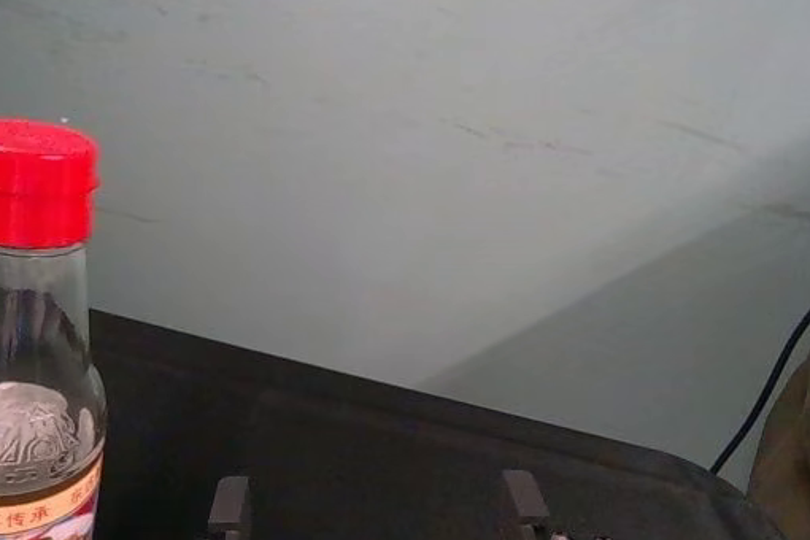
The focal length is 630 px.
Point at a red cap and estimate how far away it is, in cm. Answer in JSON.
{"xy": [24, 175], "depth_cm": 15.3}
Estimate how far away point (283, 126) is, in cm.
66.1
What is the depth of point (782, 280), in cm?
68.3
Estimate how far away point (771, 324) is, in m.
0.70
